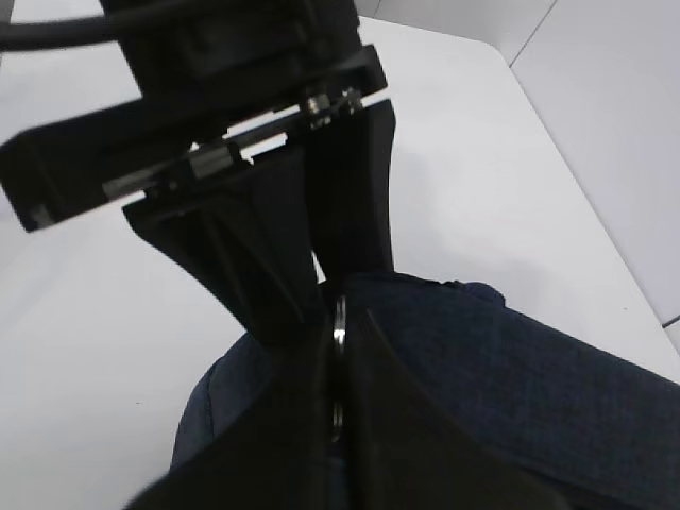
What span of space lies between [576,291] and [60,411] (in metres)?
0.473

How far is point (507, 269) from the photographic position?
0.528 metres

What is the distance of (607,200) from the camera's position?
2.070 ft

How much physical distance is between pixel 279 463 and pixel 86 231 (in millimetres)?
383

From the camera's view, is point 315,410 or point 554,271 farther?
point 554,271

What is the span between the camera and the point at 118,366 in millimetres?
345

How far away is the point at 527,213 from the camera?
0.595m

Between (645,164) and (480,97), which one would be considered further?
(480,97)

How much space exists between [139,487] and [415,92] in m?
0.534

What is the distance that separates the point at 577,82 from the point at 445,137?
198 mm

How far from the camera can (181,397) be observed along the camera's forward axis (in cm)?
34.4

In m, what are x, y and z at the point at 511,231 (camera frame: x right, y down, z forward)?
(0.183, -0.005, 0.566)

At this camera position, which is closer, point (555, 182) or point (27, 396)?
point (27, 396)

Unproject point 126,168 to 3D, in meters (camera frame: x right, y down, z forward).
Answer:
(-0.049, -0.015, 0.120)

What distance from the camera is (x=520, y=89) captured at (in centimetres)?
76.3

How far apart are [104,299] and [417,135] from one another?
389 mm

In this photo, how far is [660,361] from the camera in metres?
0.523

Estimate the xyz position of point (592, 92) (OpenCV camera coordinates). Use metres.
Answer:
(0.310, -0.177, 0.653)

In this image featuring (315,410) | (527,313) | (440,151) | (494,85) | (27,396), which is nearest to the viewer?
(315,410)

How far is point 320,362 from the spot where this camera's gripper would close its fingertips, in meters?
0.028

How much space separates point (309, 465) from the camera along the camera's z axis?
2.55 inches

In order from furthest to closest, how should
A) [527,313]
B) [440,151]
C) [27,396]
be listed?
[440,151]
[527,313]
[27,396]

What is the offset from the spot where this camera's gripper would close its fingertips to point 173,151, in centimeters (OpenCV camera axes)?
(-4.0, -4.6, 0.7)

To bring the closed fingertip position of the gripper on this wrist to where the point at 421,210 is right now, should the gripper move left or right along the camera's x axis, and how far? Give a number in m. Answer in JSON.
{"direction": "right", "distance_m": 0.082}

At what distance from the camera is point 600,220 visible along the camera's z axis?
0.637 metres

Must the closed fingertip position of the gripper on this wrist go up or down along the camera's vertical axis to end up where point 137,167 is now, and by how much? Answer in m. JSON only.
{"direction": "up", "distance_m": 0.041}
